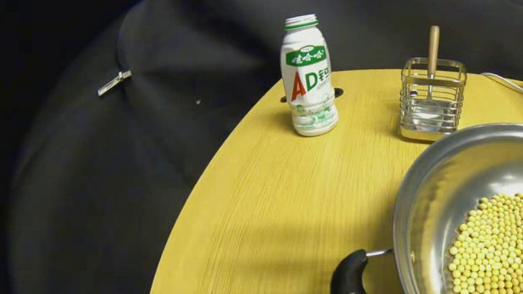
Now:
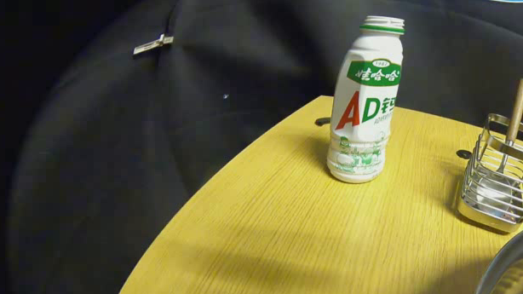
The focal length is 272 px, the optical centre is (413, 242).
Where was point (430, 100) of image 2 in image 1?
[375, 58]
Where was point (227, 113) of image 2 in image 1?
[204, 114]
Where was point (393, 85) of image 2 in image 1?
[322, 60]
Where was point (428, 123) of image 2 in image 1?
[376, 76]
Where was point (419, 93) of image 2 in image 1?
[364, 55]
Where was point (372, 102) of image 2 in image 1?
[310, 76]
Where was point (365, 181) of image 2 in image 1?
[326, 132]
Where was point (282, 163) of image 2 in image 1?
[260, 137]
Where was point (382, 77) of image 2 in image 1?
[311, 57]
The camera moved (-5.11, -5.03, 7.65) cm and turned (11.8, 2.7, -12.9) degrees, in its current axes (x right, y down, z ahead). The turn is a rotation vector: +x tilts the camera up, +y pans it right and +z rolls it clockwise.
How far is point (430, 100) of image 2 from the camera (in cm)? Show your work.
Match in image 1: (375, 58)
Lens distortion: too large to triangulate
Depth by eye ≈ 52.3 cm
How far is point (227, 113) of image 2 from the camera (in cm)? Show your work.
Match in image 1: (204, 114)
Lens distortion: too large to triangulate
Depth by eye ≈ 45.5 cm
